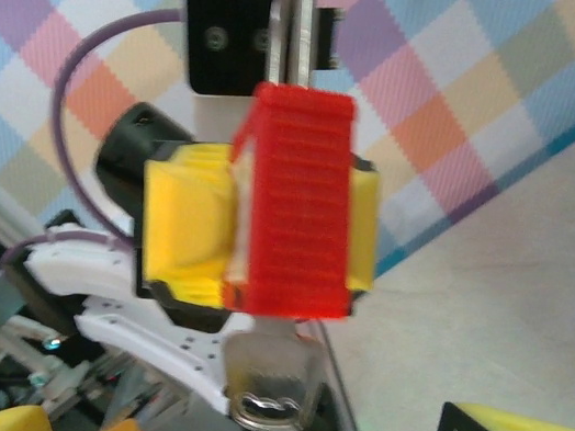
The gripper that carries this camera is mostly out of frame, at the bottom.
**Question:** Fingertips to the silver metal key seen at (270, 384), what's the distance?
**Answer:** 11 mm

